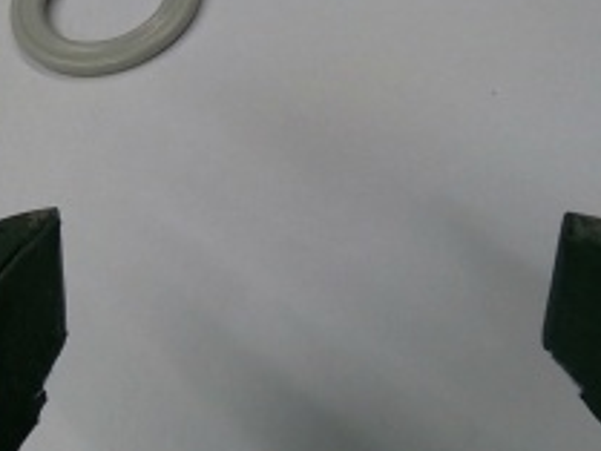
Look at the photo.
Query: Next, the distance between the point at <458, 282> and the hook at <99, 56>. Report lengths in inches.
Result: 5.0
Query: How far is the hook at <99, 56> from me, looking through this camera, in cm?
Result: 19.1
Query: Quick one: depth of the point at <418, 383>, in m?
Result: 0.140
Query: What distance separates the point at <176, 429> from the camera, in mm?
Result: 138
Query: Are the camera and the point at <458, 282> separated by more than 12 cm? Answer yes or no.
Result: yes
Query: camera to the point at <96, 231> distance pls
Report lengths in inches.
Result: 6.4
